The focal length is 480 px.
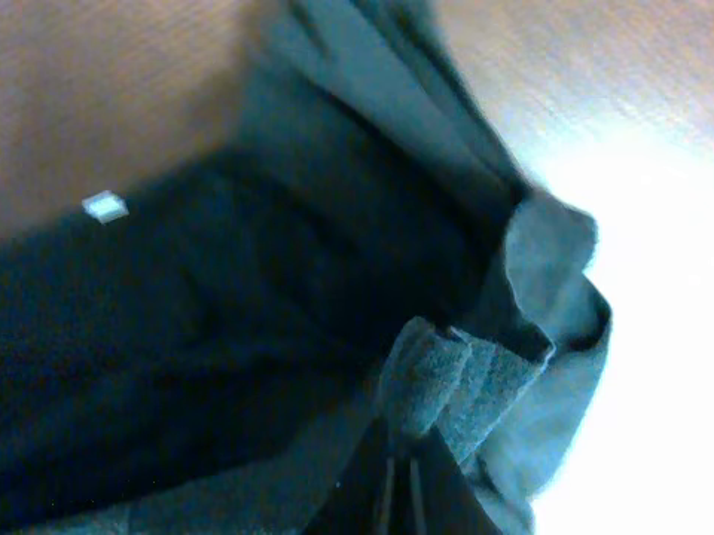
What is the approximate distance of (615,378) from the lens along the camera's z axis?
0.234 metres

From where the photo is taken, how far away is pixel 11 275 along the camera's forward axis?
19.9cm

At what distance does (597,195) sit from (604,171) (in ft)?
0.035

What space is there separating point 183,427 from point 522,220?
17.3 centimetres

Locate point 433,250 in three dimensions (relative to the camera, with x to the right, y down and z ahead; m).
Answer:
(0.033, -0.007, 0.204)

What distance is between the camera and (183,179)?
19.2 centimetres

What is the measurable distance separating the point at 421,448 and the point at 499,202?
142 mm

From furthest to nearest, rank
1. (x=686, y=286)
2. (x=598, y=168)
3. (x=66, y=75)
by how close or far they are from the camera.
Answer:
(x=686, y=286)
(x=598, y=168)
(x=66, y=75)

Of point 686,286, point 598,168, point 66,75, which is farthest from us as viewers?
point 686,286

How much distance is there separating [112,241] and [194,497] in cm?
11.9

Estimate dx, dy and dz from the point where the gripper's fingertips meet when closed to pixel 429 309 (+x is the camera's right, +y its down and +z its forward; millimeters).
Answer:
(23, -16, 113)

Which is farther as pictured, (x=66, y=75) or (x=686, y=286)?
(x=686, y=286)

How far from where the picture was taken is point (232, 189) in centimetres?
19.4

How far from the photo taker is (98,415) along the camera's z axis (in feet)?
0.713

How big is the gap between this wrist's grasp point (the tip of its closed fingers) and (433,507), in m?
0.036

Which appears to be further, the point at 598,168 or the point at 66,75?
the point at 598,168

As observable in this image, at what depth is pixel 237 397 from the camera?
0.219m

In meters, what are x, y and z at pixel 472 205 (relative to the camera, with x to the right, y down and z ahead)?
(0.049, -0.026, 0.199)

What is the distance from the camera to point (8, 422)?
0.215 meters

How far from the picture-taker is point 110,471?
0.222m

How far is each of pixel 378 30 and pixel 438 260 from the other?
0.304ft

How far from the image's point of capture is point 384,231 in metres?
0.202

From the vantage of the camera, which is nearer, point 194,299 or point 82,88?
point 82,88

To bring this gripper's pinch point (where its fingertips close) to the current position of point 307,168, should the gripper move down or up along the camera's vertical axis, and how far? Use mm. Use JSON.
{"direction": "up", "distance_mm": 74}

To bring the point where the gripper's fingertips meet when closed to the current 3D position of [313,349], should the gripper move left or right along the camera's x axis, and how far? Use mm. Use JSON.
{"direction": "left", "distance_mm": 27}

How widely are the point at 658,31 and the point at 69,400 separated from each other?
289mm

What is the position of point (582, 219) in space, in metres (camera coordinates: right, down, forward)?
(0.101, -0.022, 0.206)
